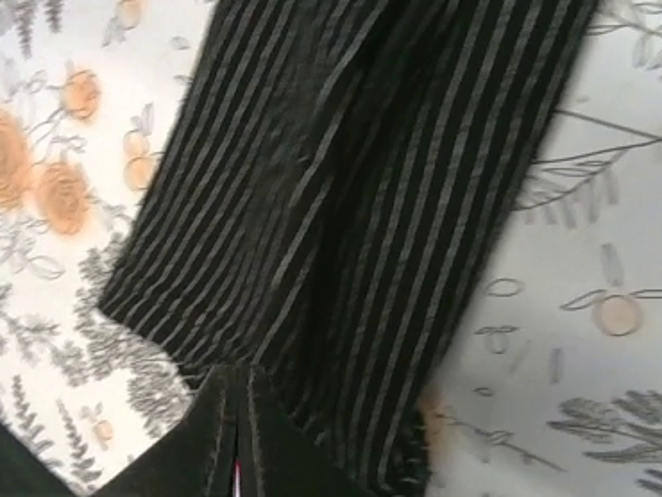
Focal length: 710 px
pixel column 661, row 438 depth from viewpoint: 16.3 centimetres
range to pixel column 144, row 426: 25.0 centimetres
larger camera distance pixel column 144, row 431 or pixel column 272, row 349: Pixel column 144, row 431
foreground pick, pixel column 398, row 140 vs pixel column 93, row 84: Pixel column 398, row 140
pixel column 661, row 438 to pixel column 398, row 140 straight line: 9.1 centimetres
